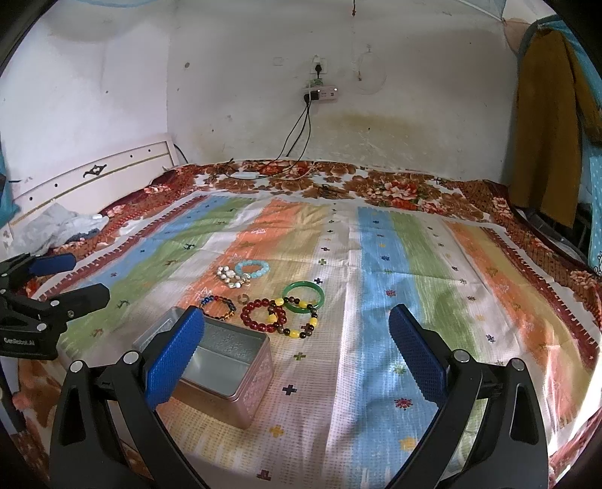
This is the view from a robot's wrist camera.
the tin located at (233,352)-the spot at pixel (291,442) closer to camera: The spot at pixel (291,442)
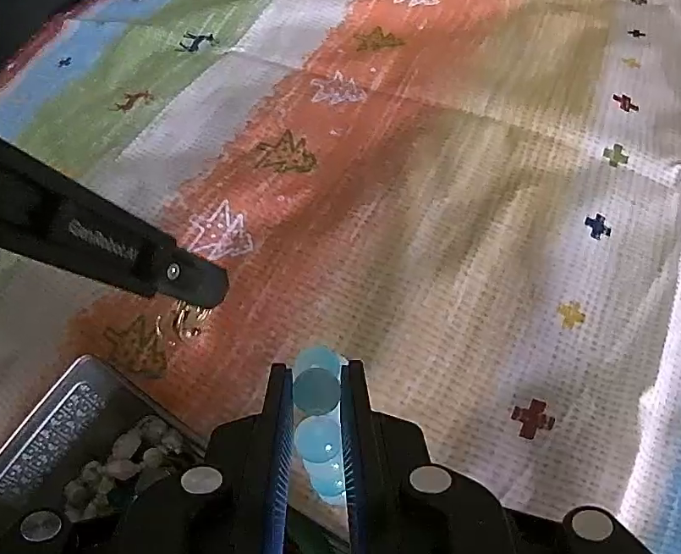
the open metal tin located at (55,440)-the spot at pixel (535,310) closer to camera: The open metal tin located at (55,440)
